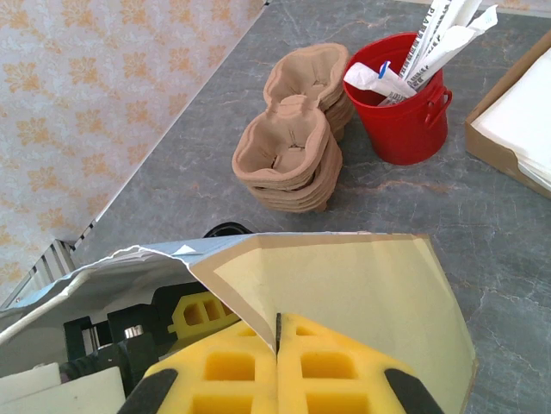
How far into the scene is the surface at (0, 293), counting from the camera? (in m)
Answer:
0.699 meters
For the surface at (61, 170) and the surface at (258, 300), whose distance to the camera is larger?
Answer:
the surface at (61, 170)
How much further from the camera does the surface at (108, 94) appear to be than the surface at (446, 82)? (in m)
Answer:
0.227 meters
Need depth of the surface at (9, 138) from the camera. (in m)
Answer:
0.585 meters
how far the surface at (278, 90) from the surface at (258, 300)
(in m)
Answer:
0.387 meters
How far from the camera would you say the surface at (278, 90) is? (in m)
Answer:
0.436 meters
